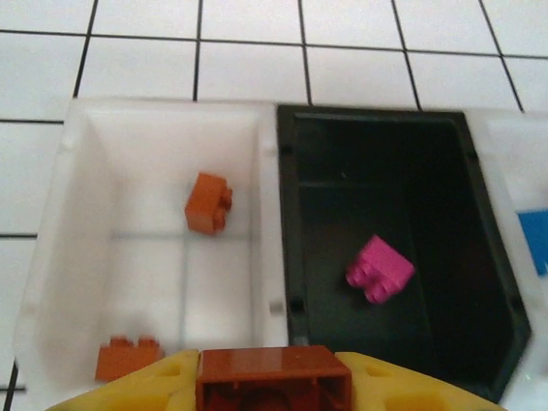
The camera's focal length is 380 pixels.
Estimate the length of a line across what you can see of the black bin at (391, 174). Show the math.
Actual span ≈ 11.8 cm
Opposite edges: (285, 258), (504, 249)
Apparent span = √((504 - 285)² + (258 - 249)²) = 219 px
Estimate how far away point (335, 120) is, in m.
0.231
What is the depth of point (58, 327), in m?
0.188
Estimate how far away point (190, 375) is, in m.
0.080
